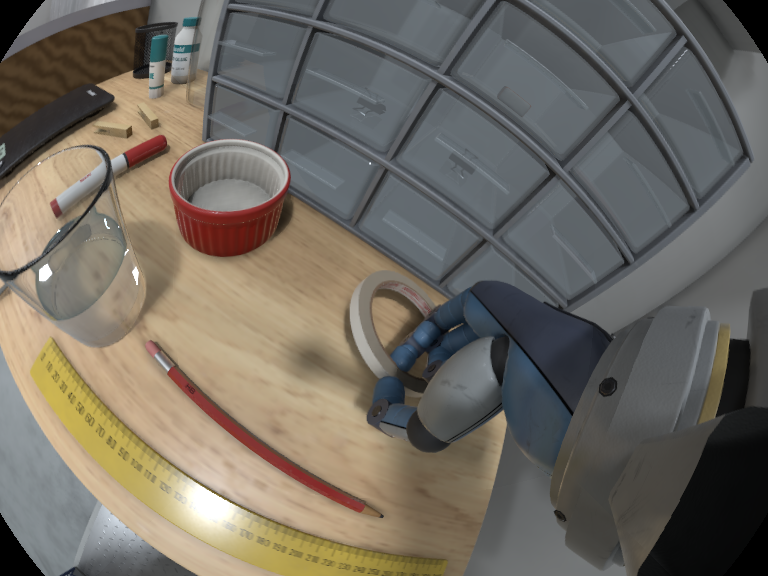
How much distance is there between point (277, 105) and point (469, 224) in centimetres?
17.7

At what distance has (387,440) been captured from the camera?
15.5cm

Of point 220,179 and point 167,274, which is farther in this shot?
point 220,179

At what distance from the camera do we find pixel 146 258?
137 millimetres

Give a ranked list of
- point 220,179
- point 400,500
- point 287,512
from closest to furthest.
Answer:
point 287,512
point 400,500
point 220,179

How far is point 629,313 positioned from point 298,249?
0.527 meters

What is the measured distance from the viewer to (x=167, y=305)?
0.133 metres

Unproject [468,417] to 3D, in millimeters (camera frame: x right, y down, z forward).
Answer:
(26, 40, 73)

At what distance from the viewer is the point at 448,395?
0.077 meters

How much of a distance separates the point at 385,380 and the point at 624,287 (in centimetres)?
43.5

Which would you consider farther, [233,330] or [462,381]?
[233,330]

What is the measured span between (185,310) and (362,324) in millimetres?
115

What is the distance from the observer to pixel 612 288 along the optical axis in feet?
1.067

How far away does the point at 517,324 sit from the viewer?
7.4cm

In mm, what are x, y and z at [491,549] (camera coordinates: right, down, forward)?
(194, 472, 290)

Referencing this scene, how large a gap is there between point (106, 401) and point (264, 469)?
0.105m

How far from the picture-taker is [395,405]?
10.8cm

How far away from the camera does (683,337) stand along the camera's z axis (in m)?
0.025

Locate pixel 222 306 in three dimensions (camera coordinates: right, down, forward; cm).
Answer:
(-10.5, 1.2, 15.2)

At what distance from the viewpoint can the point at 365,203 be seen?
0.208 m

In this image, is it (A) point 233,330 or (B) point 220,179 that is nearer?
(A) point 233,330

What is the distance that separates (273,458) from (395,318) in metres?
0.134

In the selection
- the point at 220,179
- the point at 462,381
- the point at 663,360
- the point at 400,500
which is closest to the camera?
the point at 663,360
